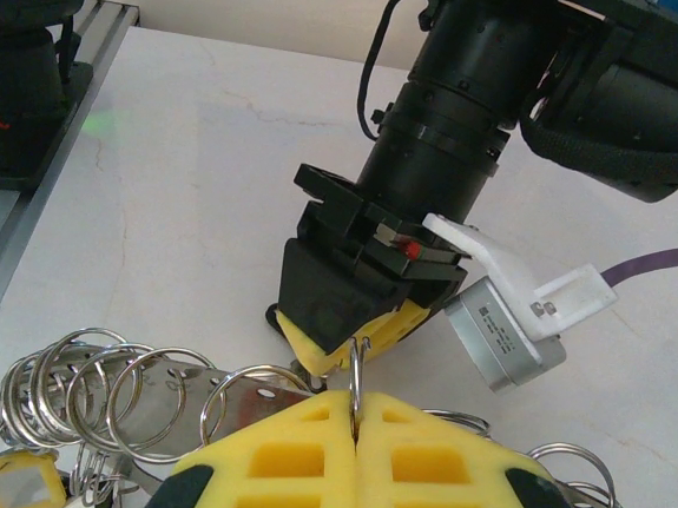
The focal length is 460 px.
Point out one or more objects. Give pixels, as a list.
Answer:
- yellow tag (18, 492)
- thin wire keyring (356, 365)

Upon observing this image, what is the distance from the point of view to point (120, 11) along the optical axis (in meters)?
0.594

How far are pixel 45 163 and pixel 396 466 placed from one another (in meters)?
0.363

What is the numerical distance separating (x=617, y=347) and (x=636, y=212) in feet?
0.767

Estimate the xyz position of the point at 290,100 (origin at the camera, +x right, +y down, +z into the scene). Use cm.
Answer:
(-5.3, -17.0, 51.2)

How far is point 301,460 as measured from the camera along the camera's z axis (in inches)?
2.89

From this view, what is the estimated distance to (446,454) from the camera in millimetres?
71

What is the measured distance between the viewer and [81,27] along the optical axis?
531 mm

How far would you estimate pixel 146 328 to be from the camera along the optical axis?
0.861ft

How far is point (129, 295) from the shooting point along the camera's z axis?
276 millimetres

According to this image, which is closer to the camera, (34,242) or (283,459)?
(283,459)

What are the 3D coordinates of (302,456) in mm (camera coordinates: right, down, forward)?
(-6, 32, 73)

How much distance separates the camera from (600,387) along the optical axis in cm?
30.1

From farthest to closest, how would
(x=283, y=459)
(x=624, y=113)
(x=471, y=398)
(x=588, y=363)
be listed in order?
1. (x=588, y=363)
2. (x=471, y=398)
3. (x=624, y=113)
4. (x=283, y=459)

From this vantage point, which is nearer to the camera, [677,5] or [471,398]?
[471,398]

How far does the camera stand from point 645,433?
0.281 m

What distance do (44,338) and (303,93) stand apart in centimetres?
38.4

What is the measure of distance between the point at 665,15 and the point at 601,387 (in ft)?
0.757
